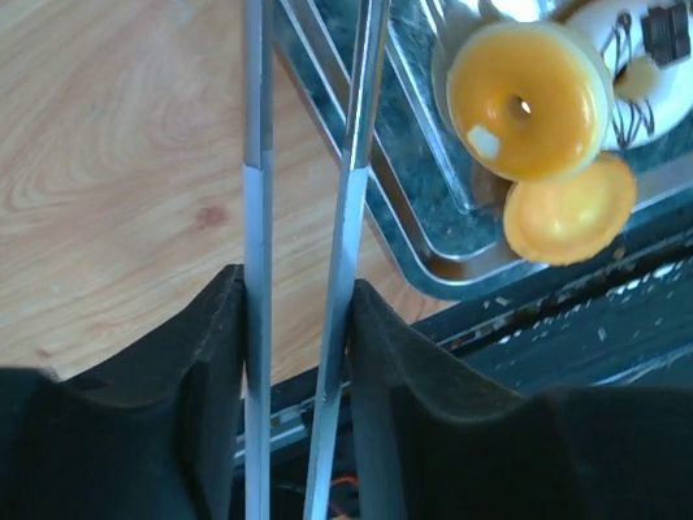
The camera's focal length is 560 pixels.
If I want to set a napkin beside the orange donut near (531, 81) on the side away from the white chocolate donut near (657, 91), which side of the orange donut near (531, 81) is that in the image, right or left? left
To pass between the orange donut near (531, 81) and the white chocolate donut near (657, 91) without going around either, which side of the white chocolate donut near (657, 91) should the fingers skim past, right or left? left
